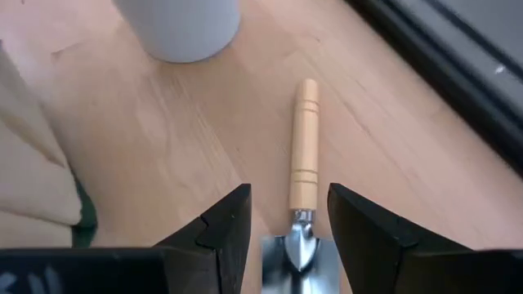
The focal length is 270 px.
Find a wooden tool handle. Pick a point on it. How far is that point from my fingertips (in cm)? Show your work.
Where the fingertips would meet: pixel (287, 193), depth ≈ 10.9 cm
Wooden tool handle: pixel (306, 131), depth ≈ 18.3 cm
Forward = object depth - fingertip depth = 18.3 - 10.9 = 7.4 cm
Right of the fingertips ≈ 2.0 cm
Down from the fingertips ≈ -3.0 cm
Distance = √(forward² + right² + down²) = √(7.4² + 2.0² + (-3.0)²) = 8.2 cm
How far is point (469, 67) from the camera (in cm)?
19.5
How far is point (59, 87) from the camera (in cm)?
22.0
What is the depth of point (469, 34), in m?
0.213
